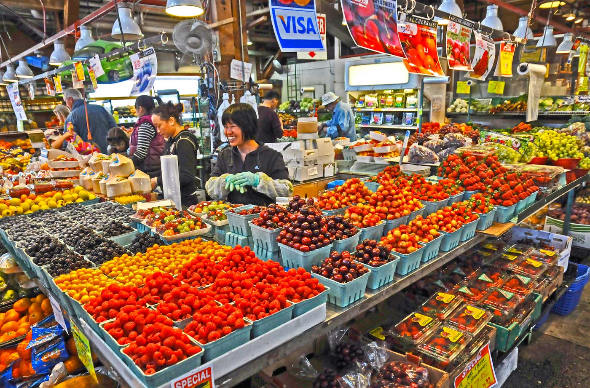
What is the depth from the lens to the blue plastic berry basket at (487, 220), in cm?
268.2
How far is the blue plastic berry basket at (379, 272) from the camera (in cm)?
186.7
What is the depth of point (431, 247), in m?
2.213
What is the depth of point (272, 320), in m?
1.412
